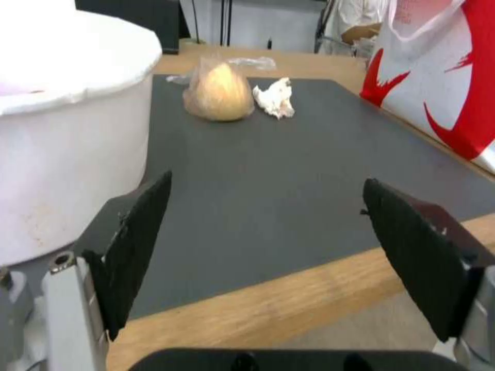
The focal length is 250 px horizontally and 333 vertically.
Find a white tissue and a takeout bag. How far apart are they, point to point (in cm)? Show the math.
White tissue: pixel (274, 99), depth ≈ 39.0 cm
Takeout bag: pixel (430, 75), depth ≈ 38.5 cm
Gap across the image ≈ 24.5 cm
Depth gap = 39.0 - 38.5 = 0.5 cm
Distance = sqrt(gap across the image^2 + depth gap^2) = sqrt(24.5^2 + 0.5^2) = 24.5 cm
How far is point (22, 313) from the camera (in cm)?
7.0
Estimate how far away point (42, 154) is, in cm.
13.0
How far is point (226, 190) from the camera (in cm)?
25.1
